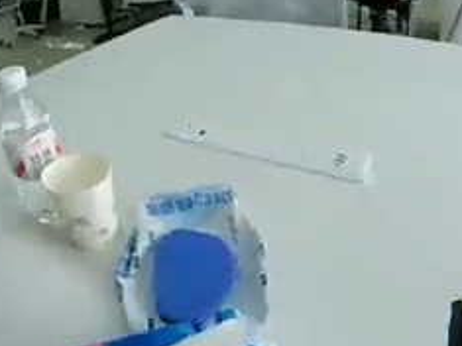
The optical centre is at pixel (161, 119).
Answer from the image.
where is the paper cup relative to the camera? answer as x, y, z in inches, using x right, y down, z forward. (-4.0, 3.2, 14.7)
Assuming the axes x right, y down, z forward, what is the location of the long white power strip in inches relative to the camera? (7.2, 2.1, 19.7)
